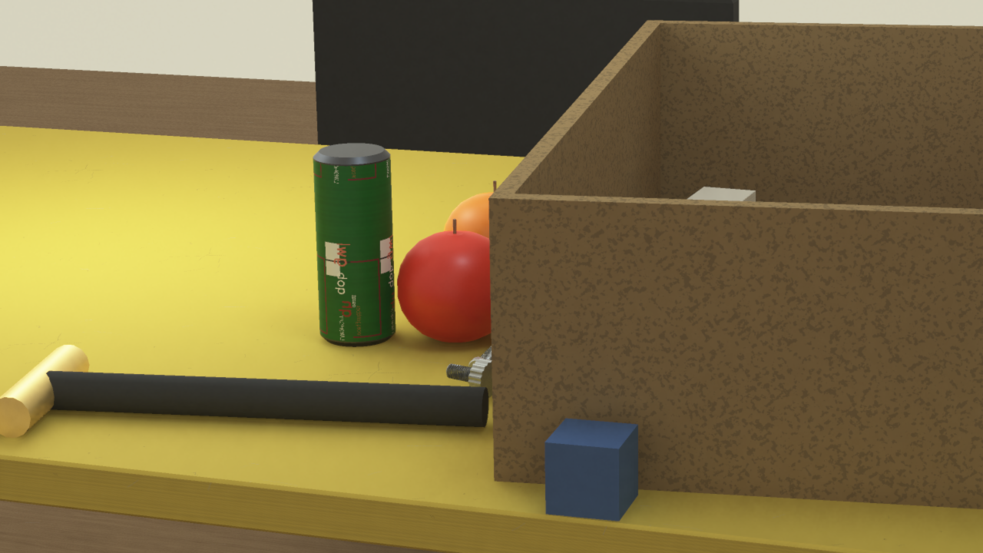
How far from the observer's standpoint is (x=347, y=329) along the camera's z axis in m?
1.672

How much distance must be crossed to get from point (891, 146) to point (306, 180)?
542mm

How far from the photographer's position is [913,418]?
4.446 feet

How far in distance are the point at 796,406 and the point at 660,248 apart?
118mm

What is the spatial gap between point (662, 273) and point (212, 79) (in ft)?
17.619

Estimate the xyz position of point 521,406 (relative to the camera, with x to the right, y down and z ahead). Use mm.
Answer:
(17, 75, 1403)

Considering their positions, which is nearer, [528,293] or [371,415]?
[528,293]

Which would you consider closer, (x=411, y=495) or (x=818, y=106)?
(x=411, y=495)

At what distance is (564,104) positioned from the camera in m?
3.149

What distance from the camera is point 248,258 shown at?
191.1 cm

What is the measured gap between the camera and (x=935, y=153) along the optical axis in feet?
6.250

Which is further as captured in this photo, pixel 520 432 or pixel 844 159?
pixel 844 159

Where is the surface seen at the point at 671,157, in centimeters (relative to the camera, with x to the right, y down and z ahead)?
(14.4, -9.6, 195.1)

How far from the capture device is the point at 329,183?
1.648 metres

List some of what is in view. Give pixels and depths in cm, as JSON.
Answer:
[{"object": "can", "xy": [355, 244], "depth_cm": 165.5}, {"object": "block", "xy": [591, 469], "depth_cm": 135.0}]

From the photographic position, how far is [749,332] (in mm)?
1362

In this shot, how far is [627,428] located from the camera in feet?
4.507

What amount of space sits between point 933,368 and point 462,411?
305 mm
